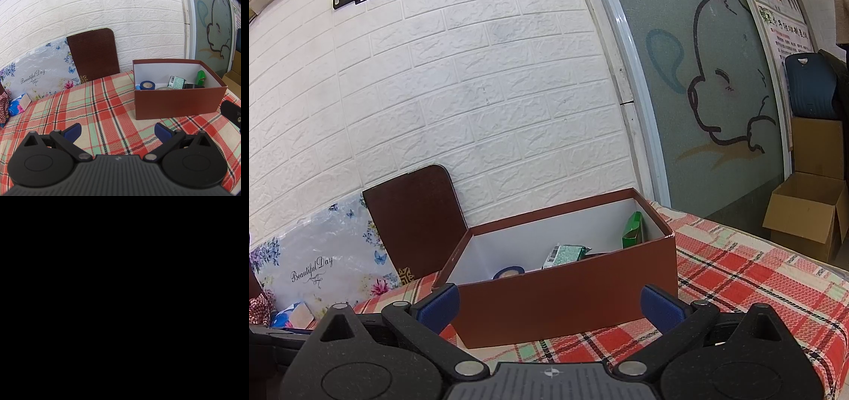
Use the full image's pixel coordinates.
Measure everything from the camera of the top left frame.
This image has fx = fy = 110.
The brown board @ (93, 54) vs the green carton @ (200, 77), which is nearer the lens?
The green carton
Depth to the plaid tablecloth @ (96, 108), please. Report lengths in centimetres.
Approximately 37.5 centimetres
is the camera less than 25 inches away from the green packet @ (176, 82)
Yes
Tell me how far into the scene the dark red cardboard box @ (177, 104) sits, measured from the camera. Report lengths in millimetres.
Approximately 255 millimetres
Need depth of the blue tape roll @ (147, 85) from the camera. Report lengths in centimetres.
Approximately 39.9 centimetres
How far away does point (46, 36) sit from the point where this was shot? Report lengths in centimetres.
Approximately 38.9 centimetres
